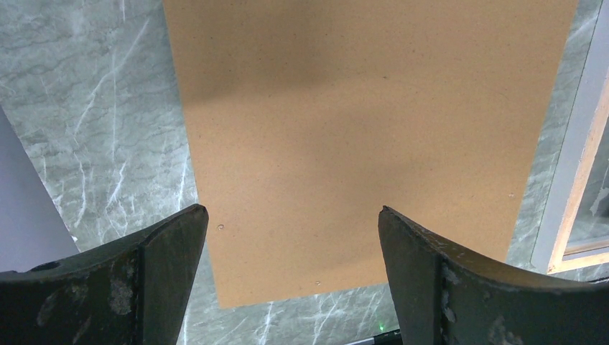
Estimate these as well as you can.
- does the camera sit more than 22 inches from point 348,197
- no
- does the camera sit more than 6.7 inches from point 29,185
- yes
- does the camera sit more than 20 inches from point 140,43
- no
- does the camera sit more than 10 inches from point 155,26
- no
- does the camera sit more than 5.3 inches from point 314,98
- yes
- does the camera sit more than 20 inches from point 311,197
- no
